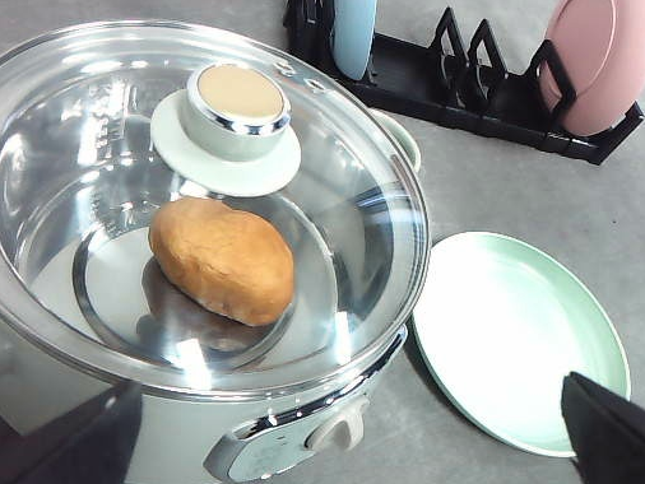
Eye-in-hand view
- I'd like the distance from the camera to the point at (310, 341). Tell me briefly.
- I'd estimate 36.9 cm.
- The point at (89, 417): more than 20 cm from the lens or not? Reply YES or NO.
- NO.
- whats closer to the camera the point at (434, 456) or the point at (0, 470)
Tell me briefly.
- The point at (0, 470) is closest.
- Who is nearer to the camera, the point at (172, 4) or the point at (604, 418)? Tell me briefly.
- Going with the point at (604, 418).
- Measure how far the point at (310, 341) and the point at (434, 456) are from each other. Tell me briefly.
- I'd say 12.8 cm.
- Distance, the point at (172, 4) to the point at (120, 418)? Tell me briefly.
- Roughly 60.5 cm in a straight line.
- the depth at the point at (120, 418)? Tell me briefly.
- Around 9.8 cm.
